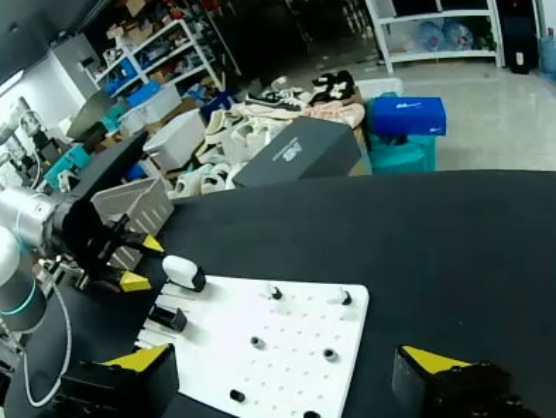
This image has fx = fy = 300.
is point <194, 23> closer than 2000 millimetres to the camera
nope
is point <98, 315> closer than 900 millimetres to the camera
yep
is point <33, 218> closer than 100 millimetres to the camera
nope
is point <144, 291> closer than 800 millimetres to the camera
yep
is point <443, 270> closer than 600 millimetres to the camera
yep
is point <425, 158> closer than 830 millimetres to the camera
nope
